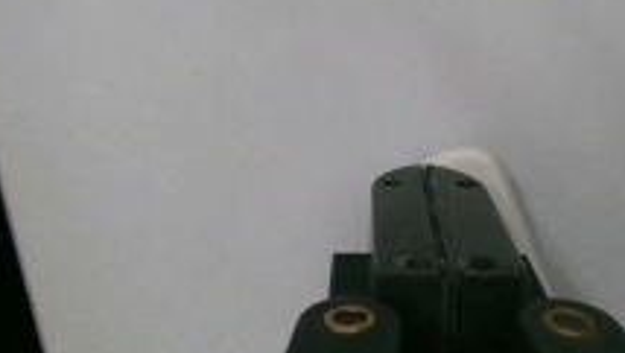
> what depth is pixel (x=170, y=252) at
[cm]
12.9 cm from the camera.
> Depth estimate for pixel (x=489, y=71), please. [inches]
About 4.9 in.
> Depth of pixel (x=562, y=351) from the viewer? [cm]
It's roughly 6.1 cm from the lens.
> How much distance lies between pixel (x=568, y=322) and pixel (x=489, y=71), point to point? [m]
Around 0.069 m, point to point.
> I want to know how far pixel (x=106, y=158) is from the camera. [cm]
It's 14.1 cm away.
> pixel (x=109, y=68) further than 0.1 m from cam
yes
